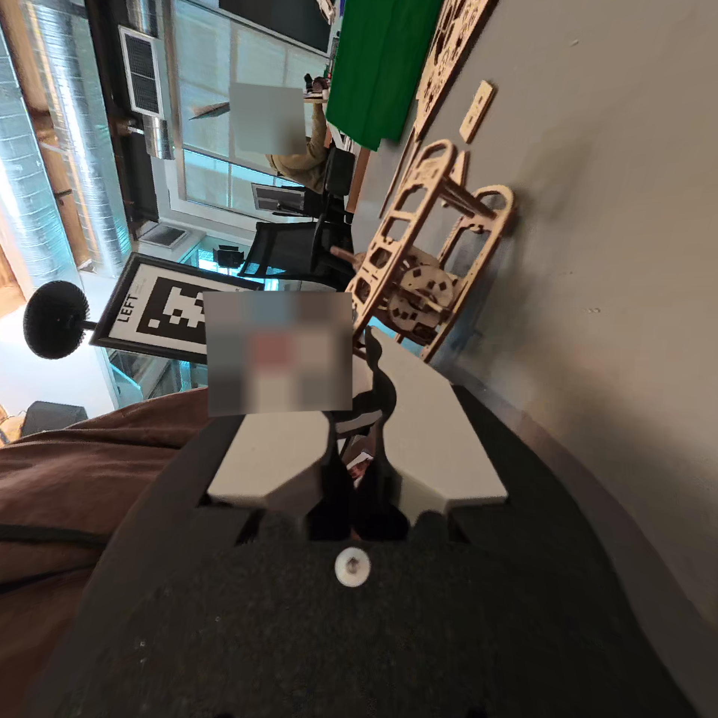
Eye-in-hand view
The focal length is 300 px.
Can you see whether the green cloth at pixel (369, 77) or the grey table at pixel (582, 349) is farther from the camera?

the green cloth

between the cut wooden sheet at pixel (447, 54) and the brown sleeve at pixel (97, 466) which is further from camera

the brown sleeve

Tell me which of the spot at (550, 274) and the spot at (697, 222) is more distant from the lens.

the spot at (550, 274)

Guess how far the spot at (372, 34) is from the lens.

roughly 0.339 m

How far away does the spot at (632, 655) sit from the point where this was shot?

roughly 0.043 m

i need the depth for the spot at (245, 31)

roughly 3.744 m

